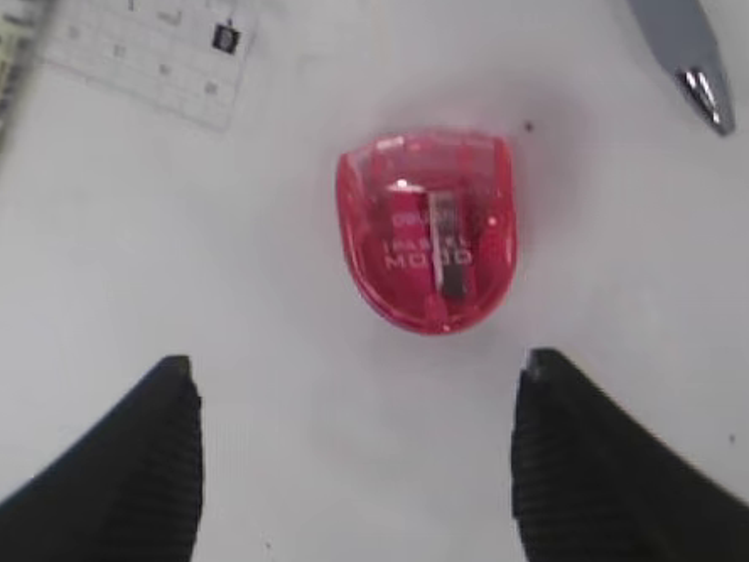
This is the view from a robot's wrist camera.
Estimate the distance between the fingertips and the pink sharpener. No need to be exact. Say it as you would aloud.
six centimetres
